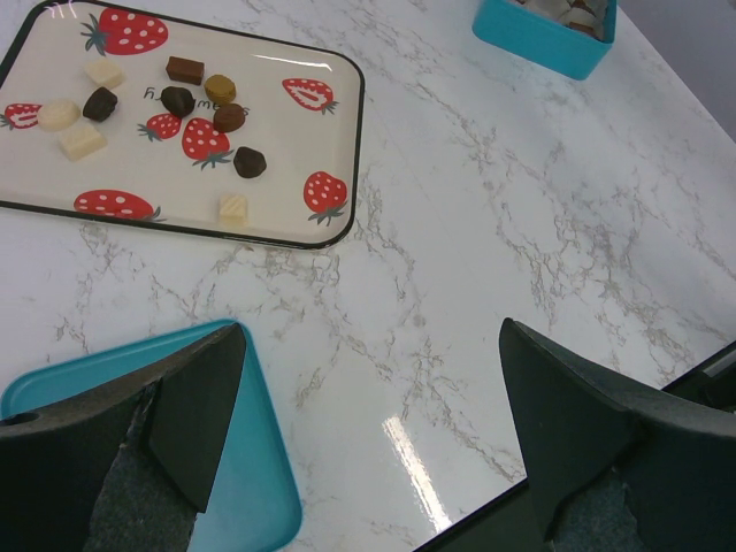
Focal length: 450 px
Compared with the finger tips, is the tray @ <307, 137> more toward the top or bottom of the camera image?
top
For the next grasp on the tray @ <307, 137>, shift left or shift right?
left
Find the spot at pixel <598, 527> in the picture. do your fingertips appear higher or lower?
higher
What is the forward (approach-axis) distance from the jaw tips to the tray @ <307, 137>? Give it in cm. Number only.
34.9
